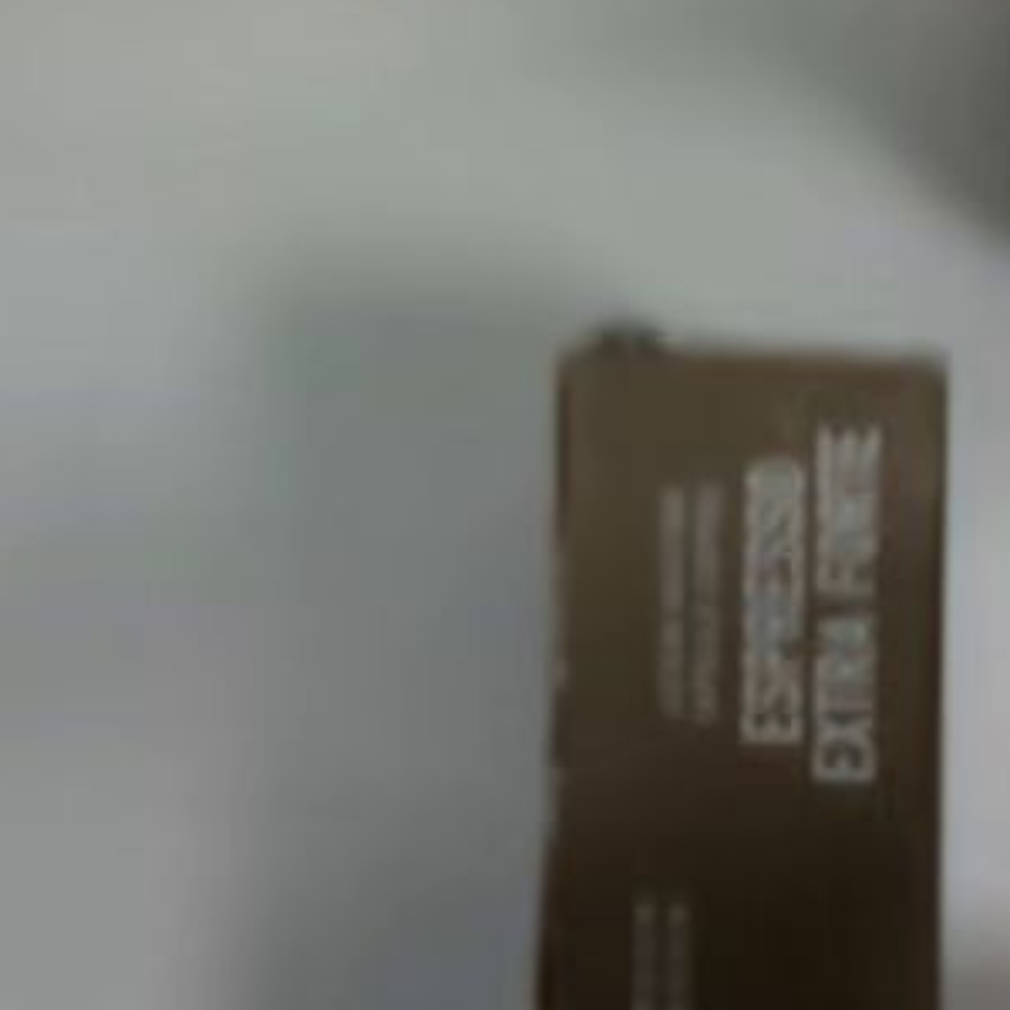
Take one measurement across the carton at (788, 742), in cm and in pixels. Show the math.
Physical size ≈ 2.8 cm
Edges: (553, 740), (936, 744)
Size in pixels = √((936 − 553)² + (744 − 740)²) = 383 px
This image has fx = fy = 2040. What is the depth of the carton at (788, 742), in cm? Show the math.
Depth = focal length × physical size ÷ size in pixels = 2040 × 2.8 ÷ 383 = 14.9 cm
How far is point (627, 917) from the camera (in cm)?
14.9
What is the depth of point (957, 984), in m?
0.212
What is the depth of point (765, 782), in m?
0.149
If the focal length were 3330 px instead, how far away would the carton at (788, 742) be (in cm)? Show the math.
Depth = focal length × physical size ÷ size in pixels = 3330 × 2.8 ÷ 383 = 24.3 cm
